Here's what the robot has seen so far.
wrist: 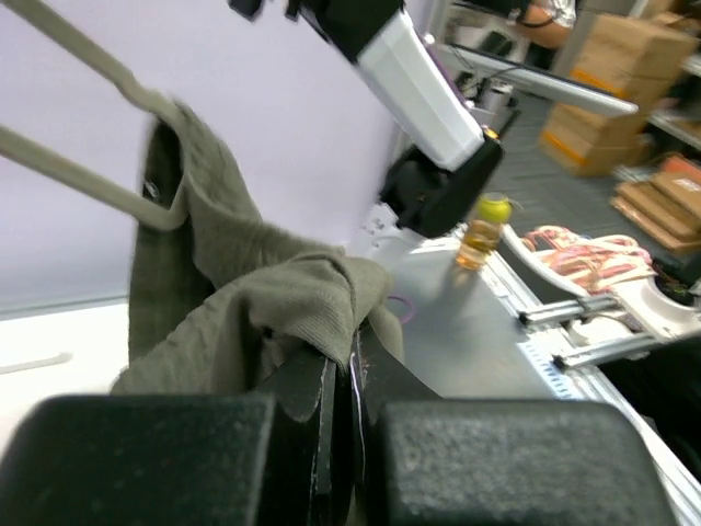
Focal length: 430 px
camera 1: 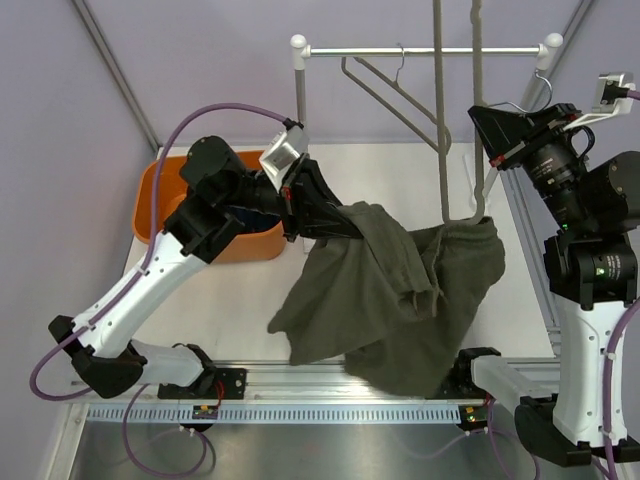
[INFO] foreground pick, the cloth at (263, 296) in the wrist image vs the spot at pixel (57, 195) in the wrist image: the cloth at (263, 296) in the wrist image
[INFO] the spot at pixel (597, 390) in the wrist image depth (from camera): 29.8 inches
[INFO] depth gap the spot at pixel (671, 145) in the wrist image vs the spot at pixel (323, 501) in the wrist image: 127.8 inches
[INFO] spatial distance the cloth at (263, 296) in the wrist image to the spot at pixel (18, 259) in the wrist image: 30.6 inches
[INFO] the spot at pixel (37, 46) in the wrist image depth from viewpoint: 20.2 inches
